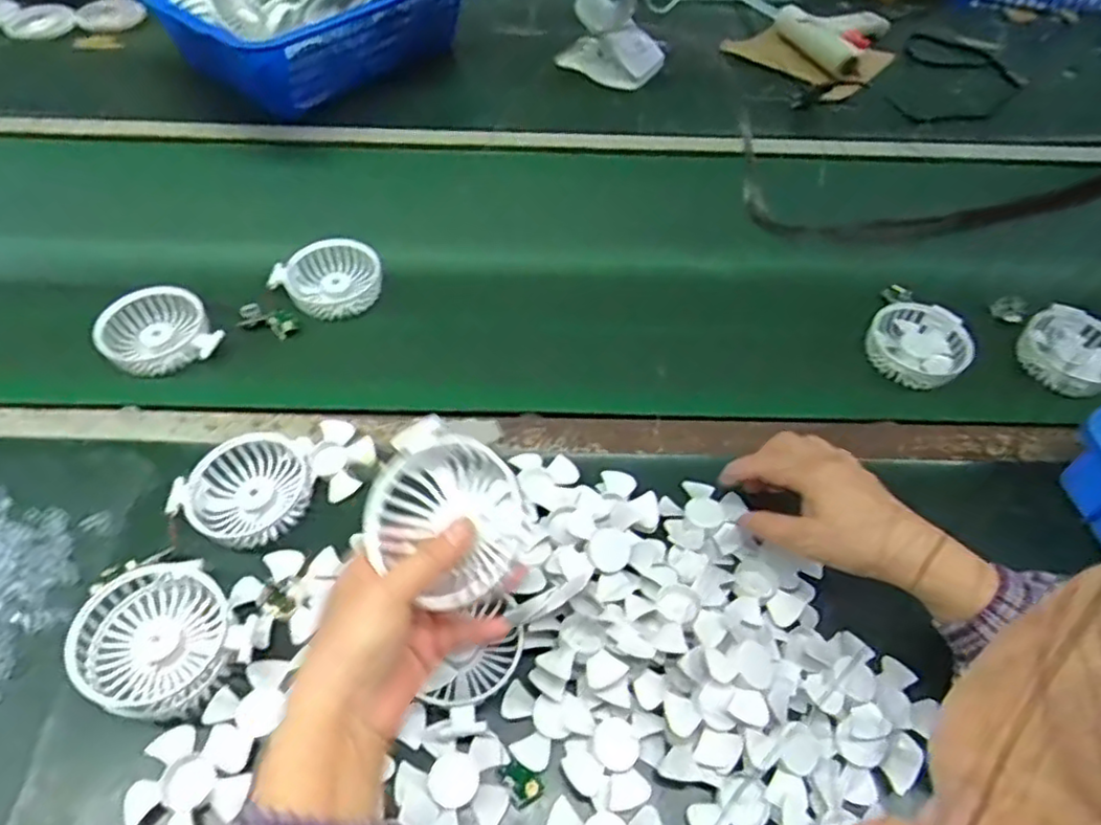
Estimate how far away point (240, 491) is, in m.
0.517
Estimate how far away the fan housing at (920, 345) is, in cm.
65.6
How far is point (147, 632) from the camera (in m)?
0.430
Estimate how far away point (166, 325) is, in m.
0.607
